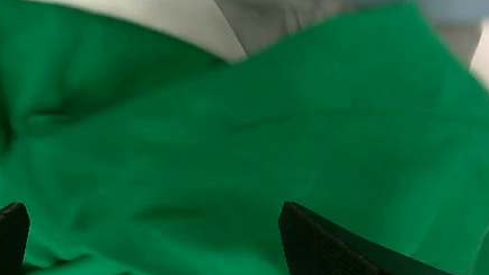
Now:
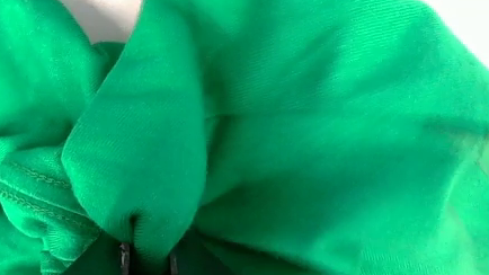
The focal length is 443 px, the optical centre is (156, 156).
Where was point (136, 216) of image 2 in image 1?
moved
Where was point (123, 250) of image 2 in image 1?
on the gripper
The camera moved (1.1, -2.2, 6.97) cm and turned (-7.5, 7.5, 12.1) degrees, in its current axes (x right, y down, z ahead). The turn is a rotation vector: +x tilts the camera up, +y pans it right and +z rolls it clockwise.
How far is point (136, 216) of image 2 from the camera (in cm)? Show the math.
Match in image 1: it moved, so can't triangulate
Estimated depth: about 10.4 cm
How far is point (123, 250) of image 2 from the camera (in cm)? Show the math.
Match in image 1: it moves with the camera, so can't triangulate
Estimated depth: about 10.1 cm
